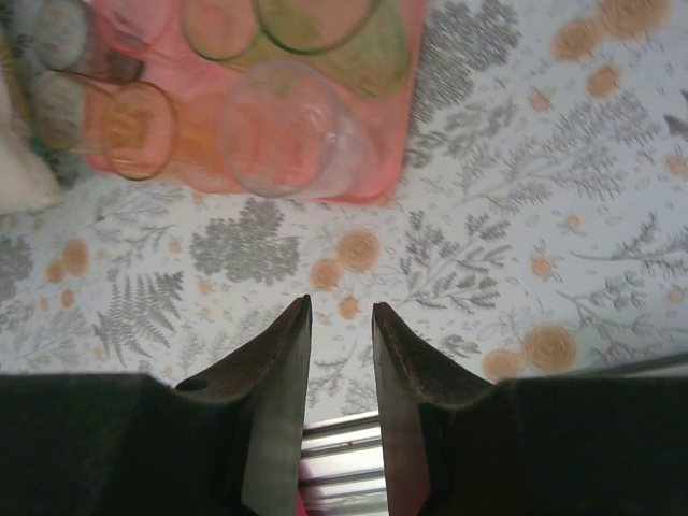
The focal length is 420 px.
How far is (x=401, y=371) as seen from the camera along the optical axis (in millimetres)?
85

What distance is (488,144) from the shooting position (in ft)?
1.146

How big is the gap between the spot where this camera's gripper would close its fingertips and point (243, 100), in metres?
0.171

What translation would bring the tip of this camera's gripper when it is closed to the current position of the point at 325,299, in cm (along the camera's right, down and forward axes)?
(-1.8, 2.2, 25.8)

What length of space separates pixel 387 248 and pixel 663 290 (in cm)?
21.5

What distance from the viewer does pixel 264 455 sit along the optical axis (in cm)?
6.7

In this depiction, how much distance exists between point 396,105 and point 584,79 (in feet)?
0.483

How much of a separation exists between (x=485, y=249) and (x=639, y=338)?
13.2 centimetres

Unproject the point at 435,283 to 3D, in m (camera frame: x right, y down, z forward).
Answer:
(0.079, 0.024, 0.371)

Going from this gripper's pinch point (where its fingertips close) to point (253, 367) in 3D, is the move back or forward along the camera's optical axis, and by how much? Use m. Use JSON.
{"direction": "back", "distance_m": 0.062}

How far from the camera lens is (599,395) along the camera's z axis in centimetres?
3.4

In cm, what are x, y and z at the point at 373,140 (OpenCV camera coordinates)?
(2.4, -10.2, 37.1)

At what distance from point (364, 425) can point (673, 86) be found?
0.373 metres

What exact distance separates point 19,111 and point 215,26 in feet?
0.922

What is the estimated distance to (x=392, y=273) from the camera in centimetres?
38.3

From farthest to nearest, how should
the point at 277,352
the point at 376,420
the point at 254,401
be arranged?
the point at 376,420
the point at 277,352
the point at 254,401

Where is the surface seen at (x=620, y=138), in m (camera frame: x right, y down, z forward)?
(0.208, -0.090, 0.317)

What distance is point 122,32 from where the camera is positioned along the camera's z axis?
451 mm

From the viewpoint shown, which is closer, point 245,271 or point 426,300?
point 426,300

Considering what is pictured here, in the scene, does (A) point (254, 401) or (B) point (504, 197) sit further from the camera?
(B) point (504, 197)

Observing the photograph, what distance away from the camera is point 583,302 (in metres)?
0.332

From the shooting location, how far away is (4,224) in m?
0.559

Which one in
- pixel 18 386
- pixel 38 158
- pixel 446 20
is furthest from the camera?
pixel 38 158

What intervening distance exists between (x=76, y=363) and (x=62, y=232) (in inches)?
6.52

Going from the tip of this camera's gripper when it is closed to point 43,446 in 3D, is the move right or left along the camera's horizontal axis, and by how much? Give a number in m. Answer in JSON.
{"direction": "left", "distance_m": 0.021}

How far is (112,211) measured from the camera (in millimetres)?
493
